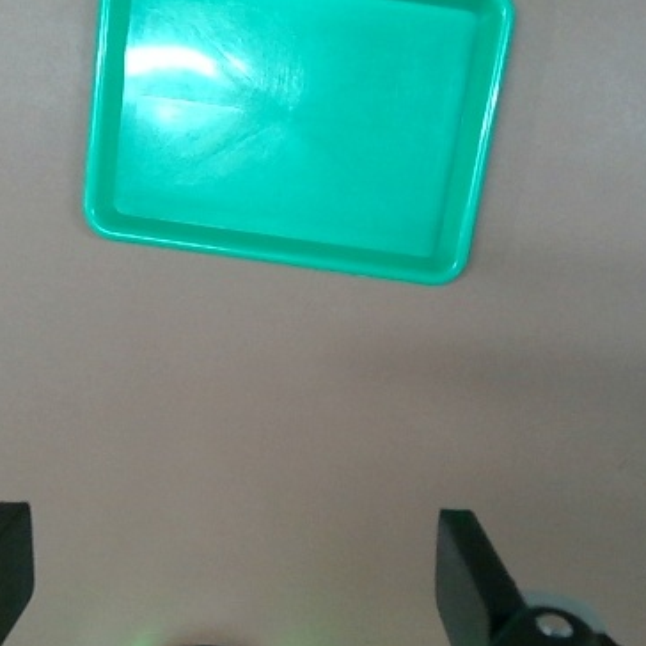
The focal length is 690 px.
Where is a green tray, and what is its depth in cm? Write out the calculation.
Pixel: (295, 103)
Edges: (96, 80), (489, 136)
Apparent size = sqrt((489 - 96)^2 + (136 - 80)^2) = 397 px
True size ≈ 33.3 cm
Distance = focal length * true size / apparent size = 690 * 33.3 / 397 = 57.9 cm
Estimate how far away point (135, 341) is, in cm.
64.8
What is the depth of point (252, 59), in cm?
58.9
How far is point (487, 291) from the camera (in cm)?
62.8
